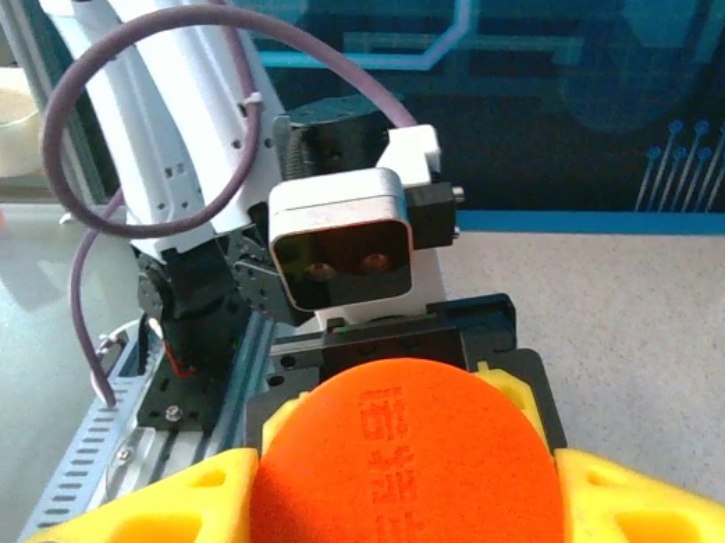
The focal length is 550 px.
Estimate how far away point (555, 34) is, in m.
0.671
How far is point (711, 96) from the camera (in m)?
0.724
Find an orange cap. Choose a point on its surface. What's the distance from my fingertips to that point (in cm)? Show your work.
Where the fingertips would meet: pixel (409, 483), depth ≈ 9.3 cm
Orange cap: pixel (407, 490), depth ≈ 7.7 cm
Forward = object depth − fingertip depth = 7.7 − 9.3 = -1.6 cm
Right of the fingertips ≈ -0.1 cm
Down from the fingertips ≈ -0.5 cm
Total distance = √(forward² + right² + down²) = √((-1.6)² + (-0.1)² + (-0.5)²) = 1.7 cm
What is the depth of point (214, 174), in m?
0.307
